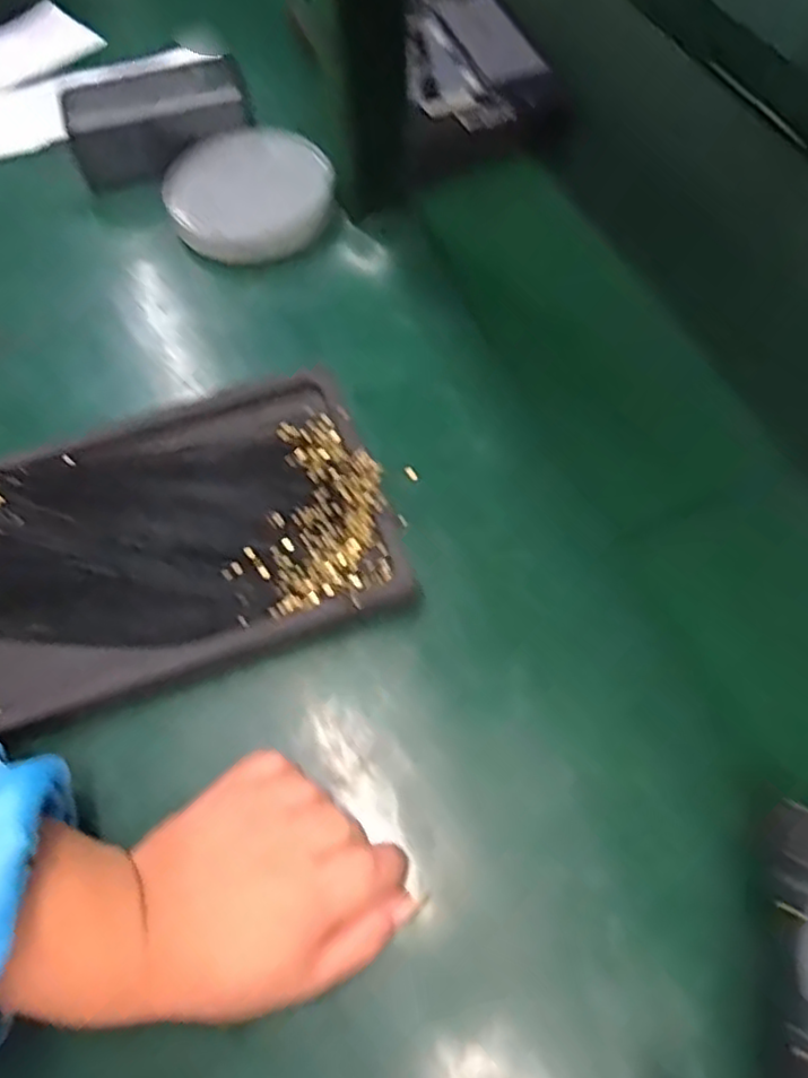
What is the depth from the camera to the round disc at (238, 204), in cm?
50.5
